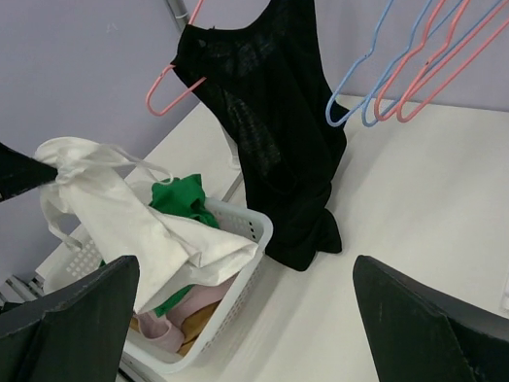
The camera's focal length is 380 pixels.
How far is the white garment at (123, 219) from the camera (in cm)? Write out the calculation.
Real span ≈ 27.7 cm
Edge pixels: (37, 151), (206, 285)
Span in the image = √((206 - 37)² + (285 - 151)²) = 216 px
Depth = focal length · real span / span in the image = 380 · 27.7 / 216 = 48.7 cm
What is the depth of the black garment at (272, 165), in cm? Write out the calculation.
Real span ≈ 36.0 cm
Edge pixels: (244, 28), (293, 267)
Span in the image = √((293 - 244)² + (267 - 28)²) = 244 px
Depth = focal length · real span / span in the image = 380 · 36.0 / 244 = 56.1 cm
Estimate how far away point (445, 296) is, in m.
0.099
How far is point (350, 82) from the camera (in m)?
0.853
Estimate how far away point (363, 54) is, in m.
0.777
